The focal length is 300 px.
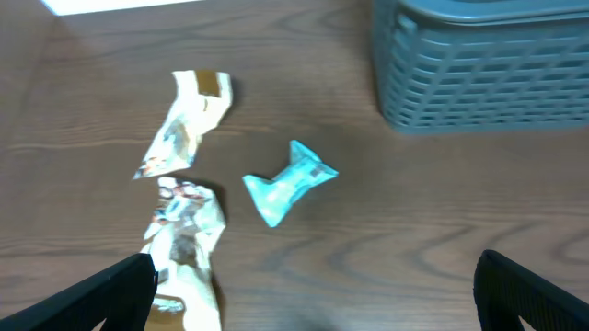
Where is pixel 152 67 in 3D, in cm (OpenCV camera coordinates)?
(-28.9, -19.7, 59.5)

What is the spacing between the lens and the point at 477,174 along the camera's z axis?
1.487 feet

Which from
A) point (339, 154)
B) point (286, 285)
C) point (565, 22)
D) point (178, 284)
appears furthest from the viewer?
point (339, 154)

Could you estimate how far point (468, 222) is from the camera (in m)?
0.43

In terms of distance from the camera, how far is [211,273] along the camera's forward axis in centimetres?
43.1

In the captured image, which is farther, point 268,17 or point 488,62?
point 268,17

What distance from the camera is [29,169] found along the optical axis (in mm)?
529

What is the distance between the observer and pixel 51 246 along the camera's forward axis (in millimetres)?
470

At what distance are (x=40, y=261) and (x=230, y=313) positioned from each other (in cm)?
31.9

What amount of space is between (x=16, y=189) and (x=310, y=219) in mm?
515

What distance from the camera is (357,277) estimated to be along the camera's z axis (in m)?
0.41

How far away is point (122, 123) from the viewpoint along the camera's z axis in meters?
0.55

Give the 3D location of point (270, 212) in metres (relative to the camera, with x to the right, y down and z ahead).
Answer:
(-0.039, 0.068, 0.435)

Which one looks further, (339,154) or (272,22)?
(272,22)

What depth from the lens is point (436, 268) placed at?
16.04 inches

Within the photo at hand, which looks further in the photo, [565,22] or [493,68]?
[493,68]

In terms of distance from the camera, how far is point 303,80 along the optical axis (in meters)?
0.55

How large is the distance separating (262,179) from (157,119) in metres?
0.24

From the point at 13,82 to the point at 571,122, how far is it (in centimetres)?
97.4

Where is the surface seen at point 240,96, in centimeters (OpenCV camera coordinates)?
(-10.3, -12.8, 54.8)

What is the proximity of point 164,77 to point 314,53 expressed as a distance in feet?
0.97

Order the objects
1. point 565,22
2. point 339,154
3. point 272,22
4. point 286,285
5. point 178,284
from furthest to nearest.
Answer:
point 272,22 → point 339,154 → point 286,285 → point 178,284 → point 565,22

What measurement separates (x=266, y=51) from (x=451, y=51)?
1.250ft
